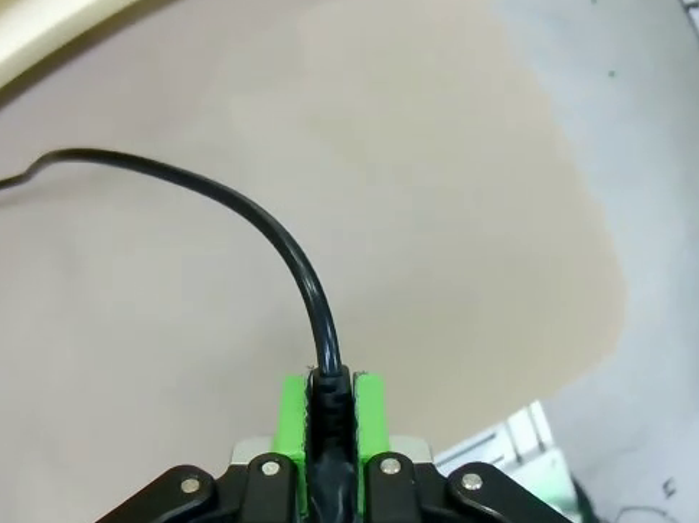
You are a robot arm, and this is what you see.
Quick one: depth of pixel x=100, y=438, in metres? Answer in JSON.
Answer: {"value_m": 0.369}
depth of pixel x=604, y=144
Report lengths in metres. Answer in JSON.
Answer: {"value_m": 1.332}
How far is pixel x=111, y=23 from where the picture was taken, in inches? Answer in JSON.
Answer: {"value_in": 14.2}
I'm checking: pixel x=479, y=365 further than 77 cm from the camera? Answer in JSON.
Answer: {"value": false}
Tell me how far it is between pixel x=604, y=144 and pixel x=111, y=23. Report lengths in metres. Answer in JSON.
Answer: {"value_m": 1.338}
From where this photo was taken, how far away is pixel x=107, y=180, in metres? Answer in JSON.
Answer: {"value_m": 0.366}
